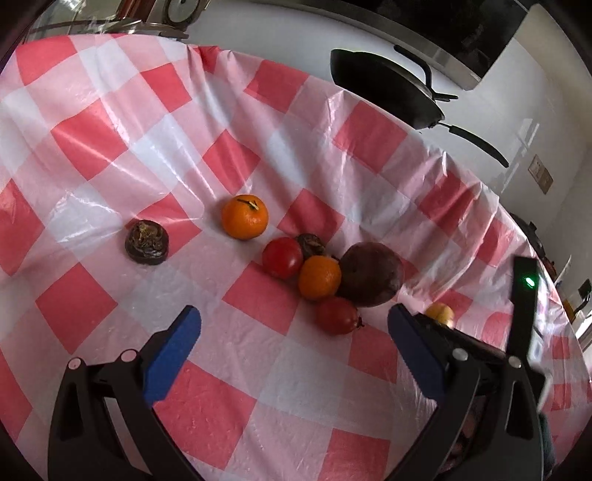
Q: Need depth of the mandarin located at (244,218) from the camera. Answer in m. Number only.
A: 0.20
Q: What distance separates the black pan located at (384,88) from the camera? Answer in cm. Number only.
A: 35
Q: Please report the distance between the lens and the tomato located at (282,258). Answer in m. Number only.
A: 0.19
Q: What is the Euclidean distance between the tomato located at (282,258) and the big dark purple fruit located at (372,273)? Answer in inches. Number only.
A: 3
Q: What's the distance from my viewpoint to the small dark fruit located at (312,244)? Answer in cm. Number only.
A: 22
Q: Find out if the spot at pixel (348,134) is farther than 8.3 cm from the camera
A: Yes.
